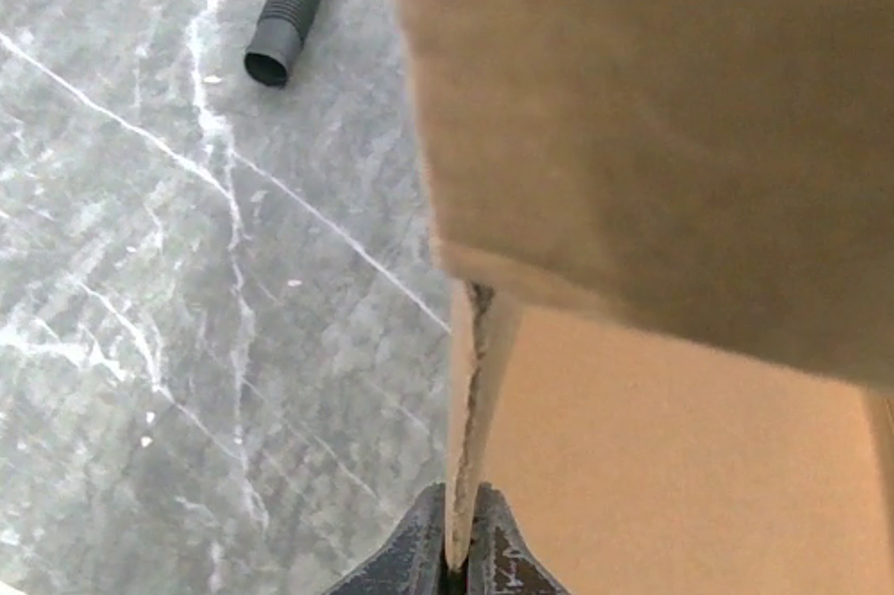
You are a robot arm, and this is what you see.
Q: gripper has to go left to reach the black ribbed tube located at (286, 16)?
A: yes
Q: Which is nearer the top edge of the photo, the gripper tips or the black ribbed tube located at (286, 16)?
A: the black ribbed tube located at (286, 16)
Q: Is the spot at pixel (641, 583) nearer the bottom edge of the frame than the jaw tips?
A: yes
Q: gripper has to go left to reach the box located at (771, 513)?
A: no
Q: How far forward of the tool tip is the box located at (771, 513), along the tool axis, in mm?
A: about 76 mm
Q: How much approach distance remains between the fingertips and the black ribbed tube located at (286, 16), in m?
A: about 0.327 m
